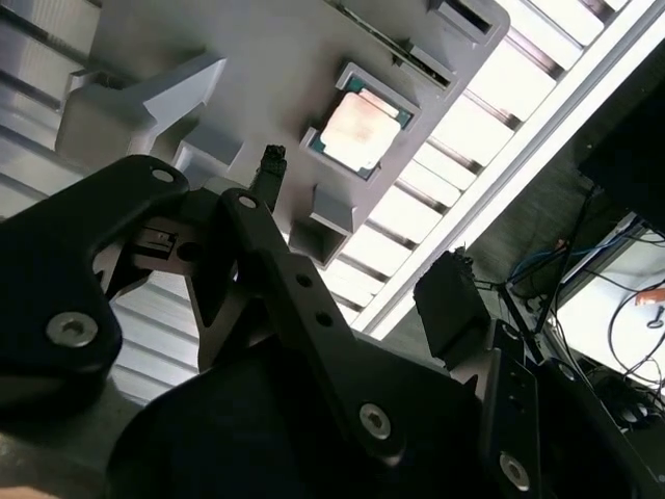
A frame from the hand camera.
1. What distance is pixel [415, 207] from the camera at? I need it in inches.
12.7in
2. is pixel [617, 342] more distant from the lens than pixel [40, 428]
yes
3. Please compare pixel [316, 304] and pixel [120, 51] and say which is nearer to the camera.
pixel [316, 304]
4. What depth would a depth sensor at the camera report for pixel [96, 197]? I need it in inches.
3.4in
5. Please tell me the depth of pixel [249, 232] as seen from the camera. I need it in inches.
3.9in
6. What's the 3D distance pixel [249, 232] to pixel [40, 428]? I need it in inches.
2.2in
